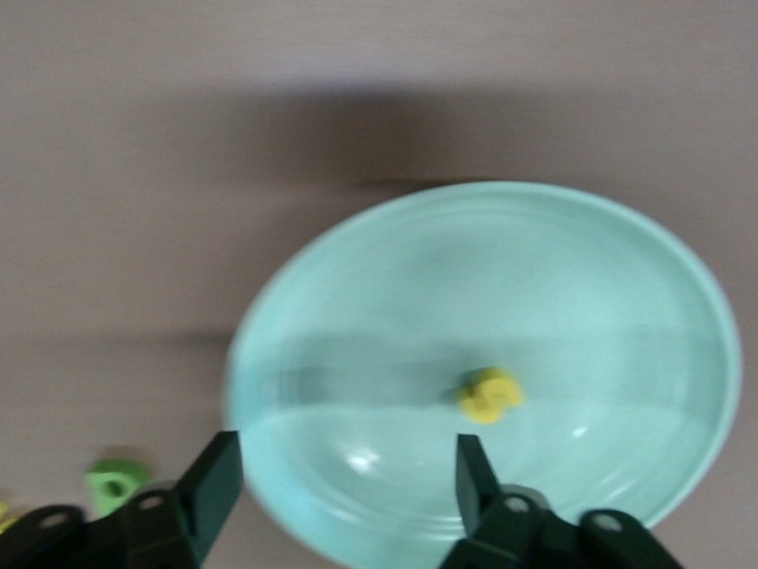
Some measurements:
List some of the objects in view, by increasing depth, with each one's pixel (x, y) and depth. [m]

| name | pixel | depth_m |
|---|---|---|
| yellow plastic piece | [492, 391] | 0.196 |
| light turquoise bowl | [345, 373] | 0.199 |
| green plastic block | [110, 483] | 0.229 |

